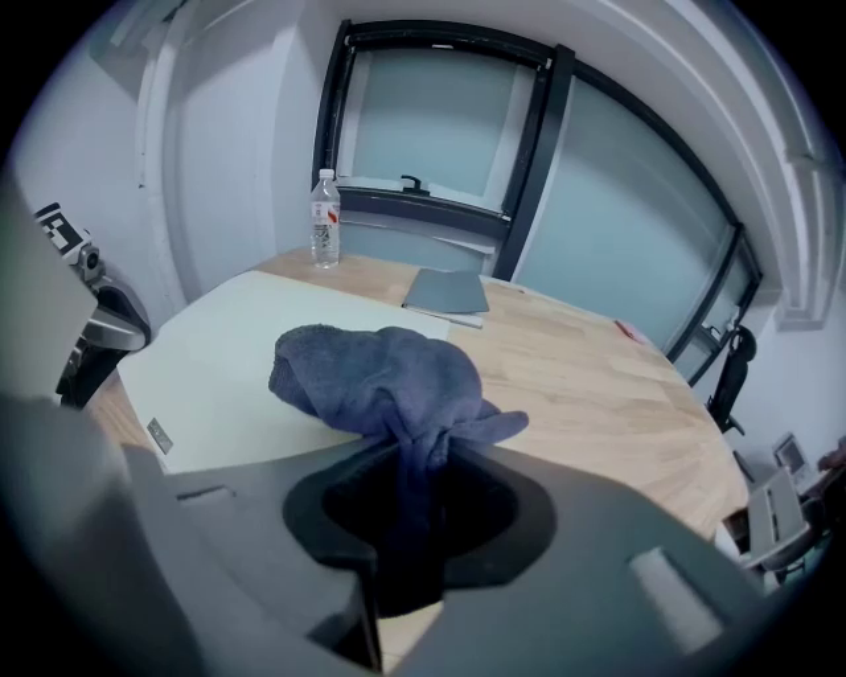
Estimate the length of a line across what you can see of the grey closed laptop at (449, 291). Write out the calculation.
True size ≈ 15.4 cm
Edge pixels: (408, 289), (485, 294)
Size in pixels = √((485 − 408)² + (294 − 289)²) = 77 px
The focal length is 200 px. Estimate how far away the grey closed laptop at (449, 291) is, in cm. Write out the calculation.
Distance = focal length × true size / size in pixels = 200 × 15.4 / 77 = 40.0 cm
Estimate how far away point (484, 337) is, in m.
0.330
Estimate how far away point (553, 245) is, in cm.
81.0
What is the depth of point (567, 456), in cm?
17.6
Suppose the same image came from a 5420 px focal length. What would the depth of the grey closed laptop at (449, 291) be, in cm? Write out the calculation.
Distance = focal length × true size / size in pixels = 5420 × 15.4 / 77 = 1084.0 cm
